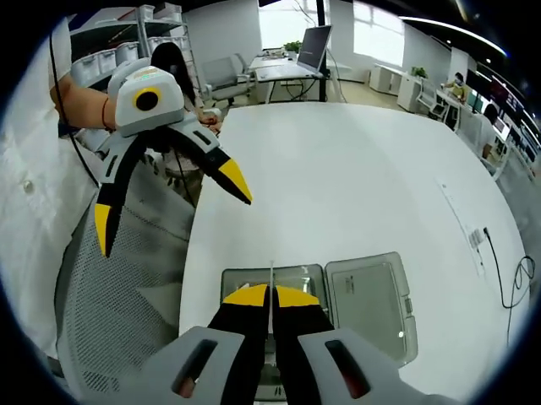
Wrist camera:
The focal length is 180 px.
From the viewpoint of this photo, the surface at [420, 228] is 9.8 inches away.
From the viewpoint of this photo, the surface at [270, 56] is 86.5 inches away.
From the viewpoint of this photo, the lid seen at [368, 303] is 6.8 inches away.
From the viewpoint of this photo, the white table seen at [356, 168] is 14.0 inches away.
